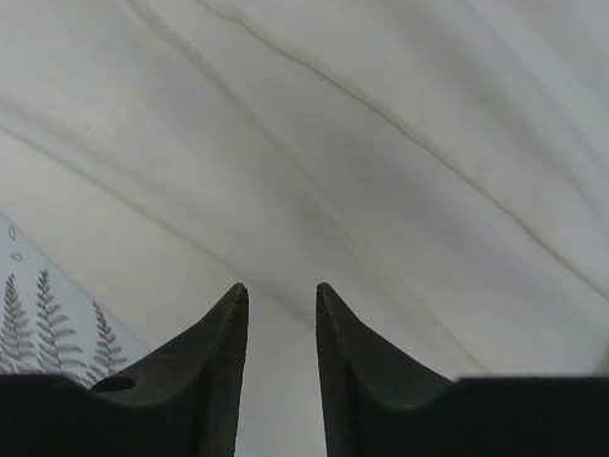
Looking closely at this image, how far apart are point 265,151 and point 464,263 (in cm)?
9.5

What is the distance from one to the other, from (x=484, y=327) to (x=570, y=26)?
0.396ft

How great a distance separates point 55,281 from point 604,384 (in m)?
0.245

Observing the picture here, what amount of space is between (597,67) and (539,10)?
31 millimetres

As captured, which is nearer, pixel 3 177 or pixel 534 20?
pixel 534 20

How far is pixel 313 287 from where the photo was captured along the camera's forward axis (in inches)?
8.36

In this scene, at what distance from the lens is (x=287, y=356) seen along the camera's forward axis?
218 millimetres

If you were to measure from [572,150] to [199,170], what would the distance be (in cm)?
15.1

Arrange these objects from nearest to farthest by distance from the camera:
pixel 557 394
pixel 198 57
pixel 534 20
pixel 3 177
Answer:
1. pixel 557 394
2. pixel 534 20
3. pixel 198 57
4. pixel 3 177

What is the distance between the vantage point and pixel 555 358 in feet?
0.654

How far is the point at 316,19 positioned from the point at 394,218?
0.088 metres

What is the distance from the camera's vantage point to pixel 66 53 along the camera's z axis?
219 mm

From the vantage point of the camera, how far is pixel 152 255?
0.222m

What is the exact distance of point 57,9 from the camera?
217 millimetres

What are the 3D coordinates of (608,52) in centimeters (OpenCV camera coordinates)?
(11.3, -6.6, 18.5)

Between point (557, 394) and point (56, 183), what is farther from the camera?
point (56, 183)

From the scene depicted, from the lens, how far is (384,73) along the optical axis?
19.8cm

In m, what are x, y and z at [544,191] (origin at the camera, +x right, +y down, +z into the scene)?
(0.094, -0.015, 0.193)

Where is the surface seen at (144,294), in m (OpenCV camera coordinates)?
(-0.075, 0.031, 0.225)

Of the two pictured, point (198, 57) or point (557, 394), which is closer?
point (557, 394)

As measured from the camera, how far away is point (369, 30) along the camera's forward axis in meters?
0.197

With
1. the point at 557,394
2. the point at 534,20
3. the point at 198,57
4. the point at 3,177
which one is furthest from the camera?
the point at 3,177

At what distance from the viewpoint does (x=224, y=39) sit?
20.6 cm
